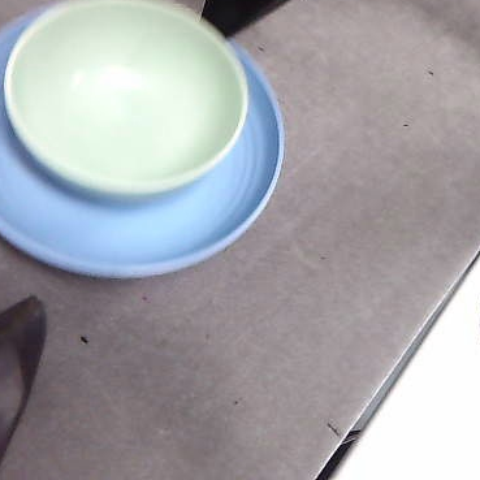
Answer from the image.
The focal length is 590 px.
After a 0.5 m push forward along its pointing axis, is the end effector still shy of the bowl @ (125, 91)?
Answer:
Nope
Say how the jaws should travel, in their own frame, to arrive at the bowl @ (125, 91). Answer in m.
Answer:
0.107 m to the left; 0.030 m down; 0.332 m forward
